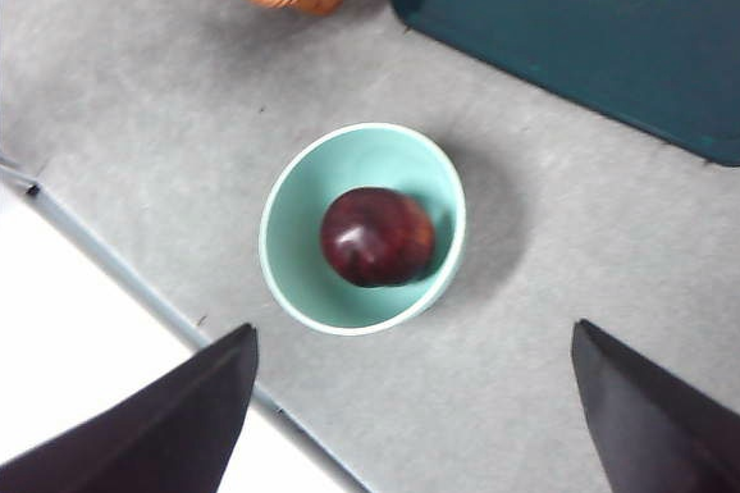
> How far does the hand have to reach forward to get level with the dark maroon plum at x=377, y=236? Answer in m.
~0.173 meters
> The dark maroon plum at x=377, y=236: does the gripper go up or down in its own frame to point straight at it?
down
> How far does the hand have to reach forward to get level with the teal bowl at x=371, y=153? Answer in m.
~0.233 meters
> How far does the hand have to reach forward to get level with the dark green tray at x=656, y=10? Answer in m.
~0.266 meters
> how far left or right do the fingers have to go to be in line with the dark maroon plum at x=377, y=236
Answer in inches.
left 0.8 inches
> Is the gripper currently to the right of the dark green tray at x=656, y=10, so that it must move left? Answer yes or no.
no
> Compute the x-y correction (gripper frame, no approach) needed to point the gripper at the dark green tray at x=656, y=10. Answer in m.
right 0.146 meters and up 0.053 meters
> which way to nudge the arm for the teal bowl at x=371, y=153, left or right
left
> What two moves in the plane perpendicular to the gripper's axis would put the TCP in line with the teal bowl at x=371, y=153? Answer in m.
left 0.026 meters and down 0.027 meters
